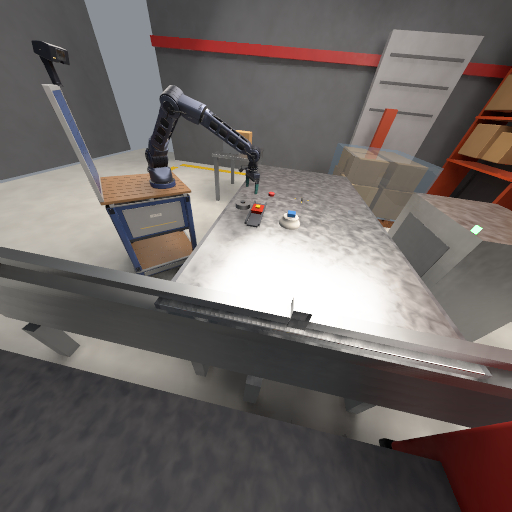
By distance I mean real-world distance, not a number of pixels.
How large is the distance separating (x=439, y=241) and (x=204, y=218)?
267.4cm

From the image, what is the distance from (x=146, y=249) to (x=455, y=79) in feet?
19.032

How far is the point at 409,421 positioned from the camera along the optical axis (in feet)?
3.695

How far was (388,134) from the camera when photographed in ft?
12.590

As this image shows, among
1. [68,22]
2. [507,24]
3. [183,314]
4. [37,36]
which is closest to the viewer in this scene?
[183,314]

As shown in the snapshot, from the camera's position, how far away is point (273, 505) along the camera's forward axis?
0.520m

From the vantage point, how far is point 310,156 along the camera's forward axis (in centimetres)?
462.7

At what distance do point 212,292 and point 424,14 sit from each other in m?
5.721

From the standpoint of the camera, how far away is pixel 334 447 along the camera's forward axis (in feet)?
2.039

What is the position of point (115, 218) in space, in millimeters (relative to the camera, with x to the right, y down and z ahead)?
(-1031, -275, 1317)

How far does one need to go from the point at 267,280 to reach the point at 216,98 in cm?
524.0

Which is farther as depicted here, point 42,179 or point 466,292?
point 42,179

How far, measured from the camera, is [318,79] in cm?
374.3

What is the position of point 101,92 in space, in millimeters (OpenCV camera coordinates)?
(-3970, -4201, 4611)

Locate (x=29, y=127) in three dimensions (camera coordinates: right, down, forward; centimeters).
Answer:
(-437.8, -248.4, 346.9)

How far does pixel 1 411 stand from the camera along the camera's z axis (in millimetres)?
618

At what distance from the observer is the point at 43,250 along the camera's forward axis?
6.521 feet

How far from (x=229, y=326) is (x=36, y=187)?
4.736 metres

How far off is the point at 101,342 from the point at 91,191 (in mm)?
3168

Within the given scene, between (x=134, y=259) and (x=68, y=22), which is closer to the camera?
(x=134, y=259)

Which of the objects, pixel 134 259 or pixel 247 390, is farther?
pixel 134 259

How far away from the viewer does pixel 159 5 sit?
11.486 feet

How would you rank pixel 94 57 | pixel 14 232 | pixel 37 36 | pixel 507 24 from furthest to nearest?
pixel 94 57 > pixel 37 36 > pixel 507 24 > pixel 14 232
